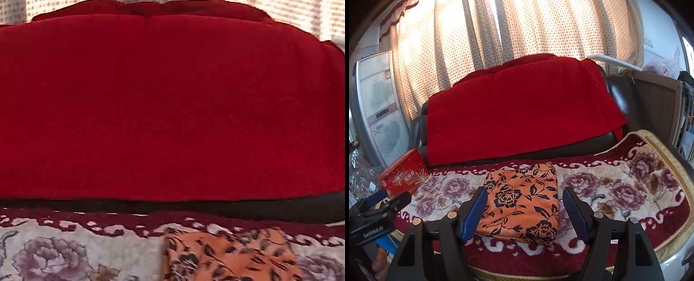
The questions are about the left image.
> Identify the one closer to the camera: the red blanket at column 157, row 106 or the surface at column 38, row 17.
The red blanket at column 157, row 106
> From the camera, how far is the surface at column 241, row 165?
63.3 cm
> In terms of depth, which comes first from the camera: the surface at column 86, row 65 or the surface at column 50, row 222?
The surface at column 50, row 222
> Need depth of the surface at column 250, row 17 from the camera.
79.5 cm
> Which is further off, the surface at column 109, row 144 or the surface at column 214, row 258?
The surface at column 109, row 144
